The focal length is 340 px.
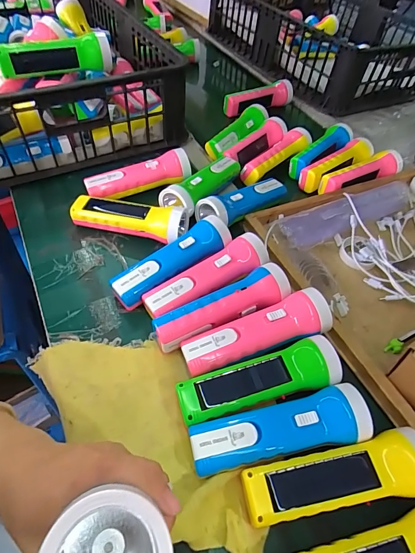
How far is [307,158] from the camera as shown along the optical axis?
1.949ft

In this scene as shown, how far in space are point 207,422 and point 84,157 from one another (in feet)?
1.554

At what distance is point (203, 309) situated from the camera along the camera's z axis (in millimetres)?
372

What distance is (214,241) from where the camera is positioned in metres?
0.439

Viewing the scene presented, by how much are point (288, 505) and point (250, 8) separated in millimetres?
1047

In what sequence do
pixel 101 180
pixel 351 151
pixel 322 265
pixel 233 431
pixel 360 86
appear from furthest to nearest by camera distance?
pixel 360 86 > pixel 351 151 > pixel 101 180 > pixel 322 265 > pixel 233 431

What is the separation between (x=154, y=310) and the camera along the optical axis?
38.4 centimetres

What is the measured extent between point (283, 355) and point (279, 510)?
0.133 metres

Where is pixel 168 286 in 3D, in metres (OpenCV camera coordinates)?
(-0.045, 0.011, 0.399)

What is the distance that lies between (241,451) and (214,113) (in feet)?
3.759

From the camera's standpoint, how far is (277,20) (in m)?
0.800

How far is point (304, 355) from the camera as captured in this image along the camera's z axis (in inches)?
13.69

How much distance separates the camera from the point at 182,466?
31.4cm

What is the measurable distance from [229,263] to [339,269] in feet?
0.544

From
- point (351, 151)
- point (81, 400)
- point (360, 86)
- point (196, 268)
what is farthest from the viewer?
point (360, 86)

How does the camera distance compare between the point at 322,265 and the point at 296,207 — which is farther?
the point at 296,207

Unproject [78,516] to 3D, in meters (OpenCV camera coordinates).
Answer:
(-0.053, 0.099, 0.140)

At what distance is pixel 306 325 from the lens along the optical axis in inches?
14.45

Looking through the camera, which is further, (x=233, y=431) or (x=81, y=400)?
(x=81, y=400)

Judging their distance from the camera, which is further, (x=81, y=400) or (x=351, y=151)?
(x=351, y=151)

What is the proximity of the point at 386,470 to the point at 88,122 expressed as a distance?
0.580m

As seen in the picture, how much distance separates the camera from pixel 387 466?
0.289m

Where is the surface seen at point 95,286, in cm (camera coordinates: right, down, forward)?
(-14.5, 1.2, 43.8)
